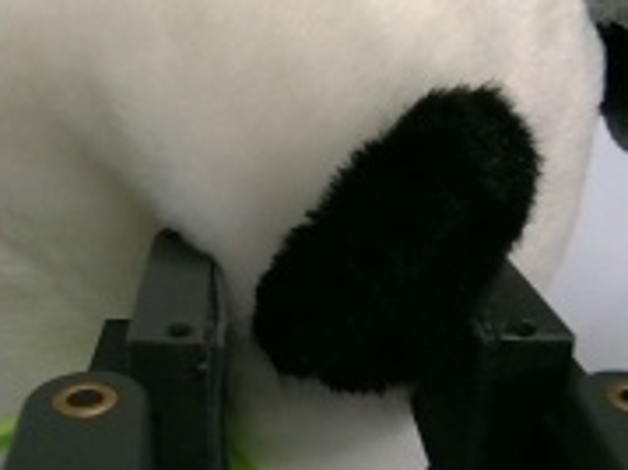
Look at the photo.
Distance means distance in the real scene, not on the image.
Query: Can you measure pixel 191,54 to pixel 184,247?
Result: approximately 2.4 cm
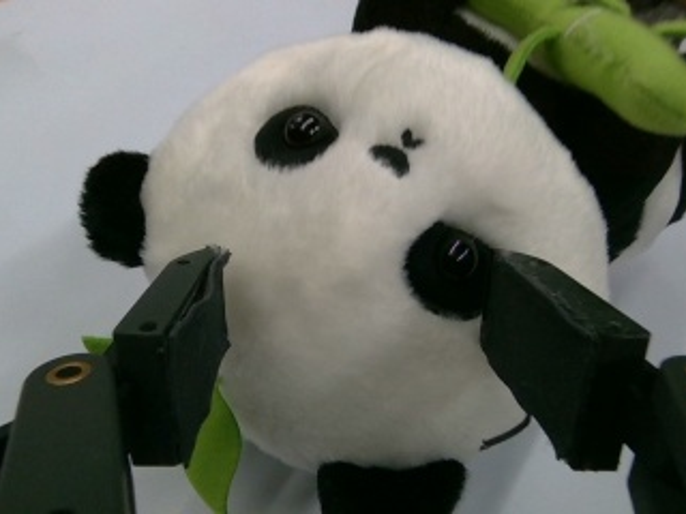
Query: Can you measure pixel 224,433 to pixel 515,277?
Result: approximately 9.2 cm
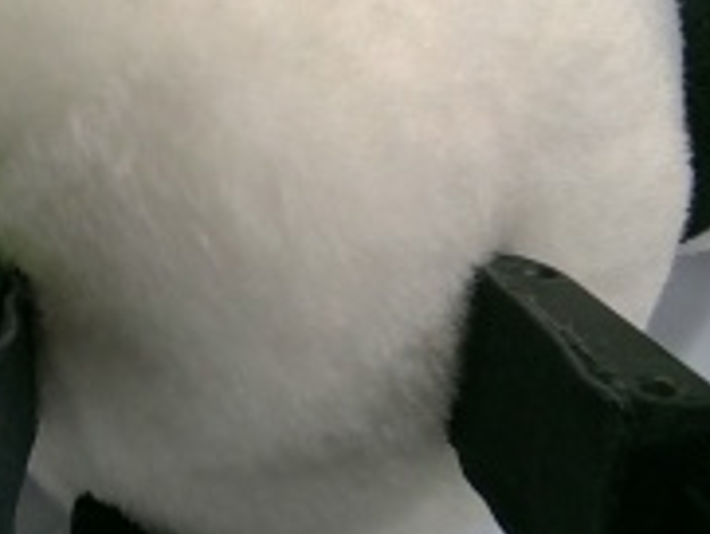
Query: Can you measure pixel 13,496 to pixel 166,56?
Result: approximately 4.9 cm
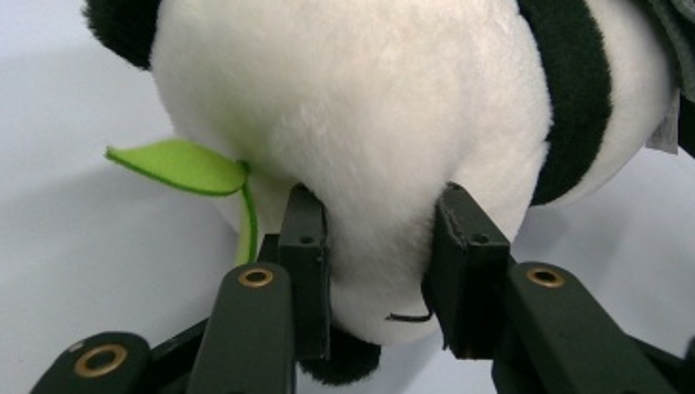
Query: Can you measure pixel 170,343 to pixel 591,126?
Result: approximately 14.1 cm
